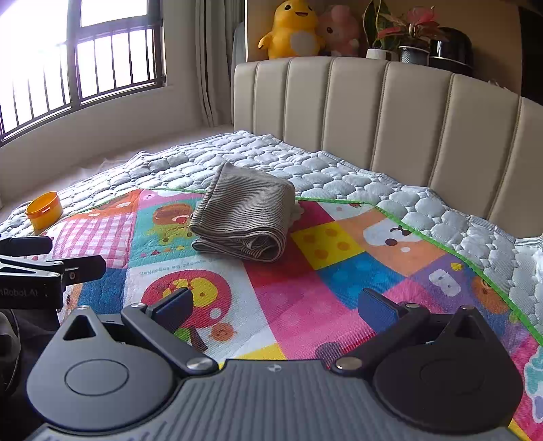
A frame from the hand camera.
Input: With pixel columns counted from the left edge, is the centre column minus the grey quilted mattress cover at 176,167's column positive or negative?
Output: positive
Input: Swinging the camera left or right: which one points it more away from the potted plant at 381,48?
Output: left
